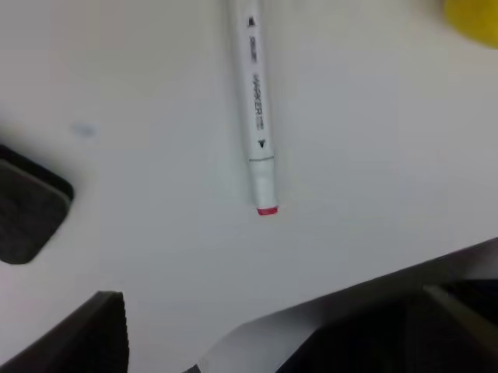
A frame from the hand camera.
Input: For a vector drawn from the marker at [257, 116] to the eraser at [27, 214] in image coordinates, does its horizontal component point left or right?
Output: Left
Input: Quick one: tapping the marker at [257, 116] to move it nearer the eraser at [27, 214]. right or left side, as seen in the image?
Output: Right
